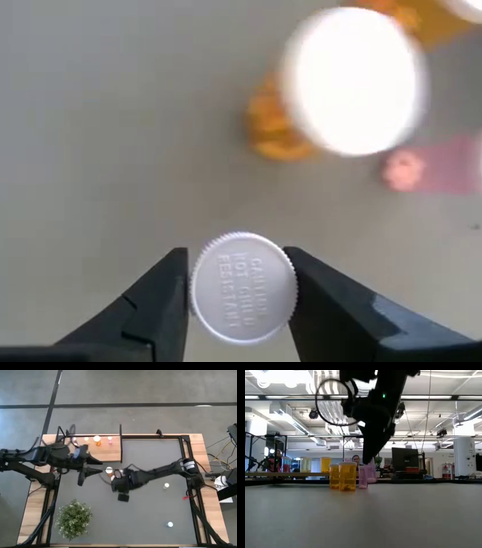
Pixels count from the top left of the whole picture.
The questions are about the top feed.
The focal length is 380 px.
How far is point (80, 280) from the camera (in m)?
0.164
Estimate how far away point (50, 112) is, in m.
0.162
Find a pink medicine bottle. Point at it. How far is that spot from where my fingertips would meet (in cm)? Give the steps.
Where the fingertips would meet: pixel (246, 270), depth ~ 10.9 cm
Pink medicine bottle: pixel (459, 166), depth ~ 14.2 cm
Forward = object depth - fingertip depth = 14.2 - 10.9 = 3.3 cm
Right of the fingertips ~ 8.4 cm
Down from the fingertips ~ -3.3 cm
Distance = sqrt(forward**2 + right**2 + down**2) = sqrt(3.3**2 + 8.4**2 + (-3.3)**2) = 9.6 cm
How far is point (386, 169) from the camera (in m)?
0.186
